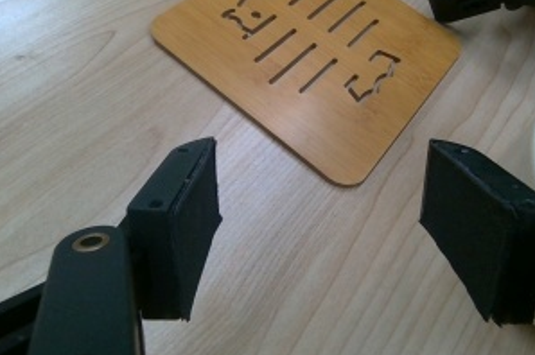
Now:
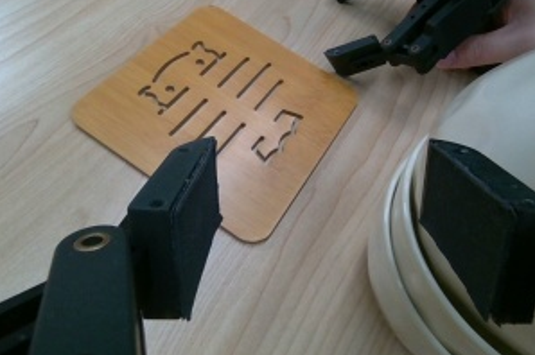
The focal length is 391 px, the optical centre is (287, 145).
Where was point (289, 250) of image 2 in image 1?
[385, 200]
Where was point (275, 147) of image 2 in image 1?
[370, 88]
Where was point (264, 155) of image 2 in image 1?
[358, 94]
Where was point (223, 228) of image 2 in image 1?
[311, 166]
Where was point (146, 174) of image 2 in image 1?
[228, 100]
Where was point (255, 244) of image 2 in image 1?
[347, 188]
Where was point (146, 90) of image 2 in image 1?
[230, 13]
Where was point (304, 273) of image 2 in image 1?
[401, 228]
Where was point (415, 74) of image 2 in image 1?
[524, 31]
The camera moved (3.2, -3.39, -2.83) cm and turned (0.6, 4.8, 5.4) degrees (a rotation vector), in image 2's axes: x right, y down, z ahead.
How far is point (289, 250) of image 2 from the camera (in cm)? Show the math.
Same point in image 1: (385, 200)
Lens distortion: small
With the camera's turn undone = (385, 200) rotated by (-0.6, -4.8, -5.4) degrees = (356, 195)
Parallax in x = 356 - 289 = 67 px
Pixels from centre = 356 - 287 = 69 px
Depth = (focal length · move right - pixels from centre · move ahead) / parallax = (391 · 3.2 - 69 · (-2.83)) / 67 = (1251.2 - (-195.27)) / 67 = 1446.47 / 67 = 21.6 cm
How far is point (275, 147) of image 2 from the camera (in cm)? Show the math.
Same point in image 1: (370, 88)
Lens distortion: small
With the camera's turn undone = (370, 88) rotated by (-0.6, -4.8, -5.4) degrees = (331, 87)
Parallax in y = 87 - 147 = -60 px
Pixels from centre = 87 - 145 = -58 px
Depth = (focal length · move down - pixels from centre · move ahead) / parallax = (391 · (-3.39) - (-58) · (-2.83)) / (-60) = (-1325.49 - 164.14) / (-60) = -1489.63 / (-60) = 24.8 cm
